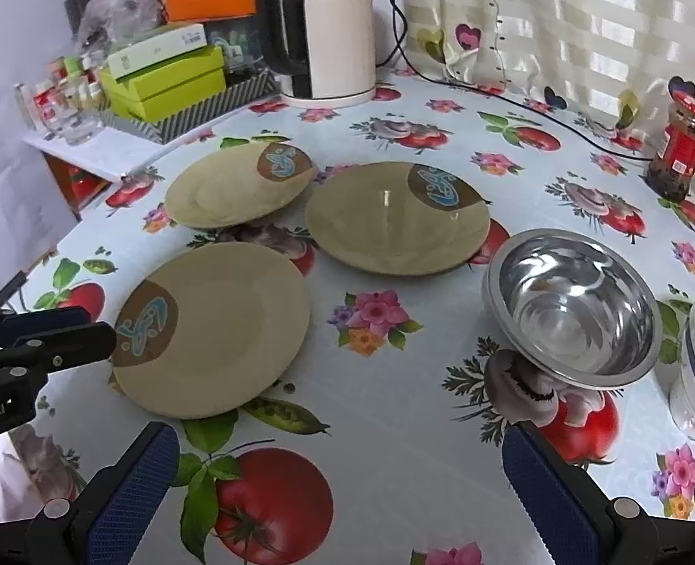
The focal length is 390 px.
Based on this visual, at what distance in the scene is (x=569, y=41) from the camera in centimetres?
40.9

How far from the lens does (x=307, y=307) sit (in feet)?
0.82

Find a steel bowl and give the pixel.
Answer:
(573, 309)

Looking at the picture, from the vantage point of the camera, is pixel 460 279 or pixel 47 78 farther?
pixel 47 78

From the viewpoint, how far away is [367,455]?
0.20 m

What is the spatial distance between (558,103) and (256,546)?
66.8 centimetres

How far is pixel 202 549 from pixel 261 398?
9.8 cm

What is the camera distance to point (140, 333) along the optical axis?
0.25 metres

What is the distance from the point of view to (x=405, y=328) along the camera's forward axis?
0.25 metres

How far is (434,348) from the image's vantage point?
0.24 metres

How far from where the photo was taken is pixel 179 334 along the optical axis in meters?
0.25

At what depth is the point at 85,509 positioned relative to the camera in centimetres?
6.0

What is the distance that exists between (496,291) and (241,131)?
1.305 ft

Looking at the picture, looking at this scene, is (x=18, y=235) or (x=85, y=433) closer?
(x=85, y=433)

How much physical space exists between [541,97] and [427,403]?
1.822 feet

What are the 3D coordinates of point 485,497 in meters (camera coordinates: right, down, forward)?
(0.074, 0.112, 0.174)

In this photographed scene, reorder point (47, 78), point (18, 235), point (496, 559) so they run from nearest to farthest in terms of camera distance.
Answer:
point (496, 559)
point (47, 78)
point (18, 235)

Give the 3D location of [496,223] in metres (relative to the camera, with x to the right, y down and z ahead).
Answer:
(0.130, -0.053, 0.322)
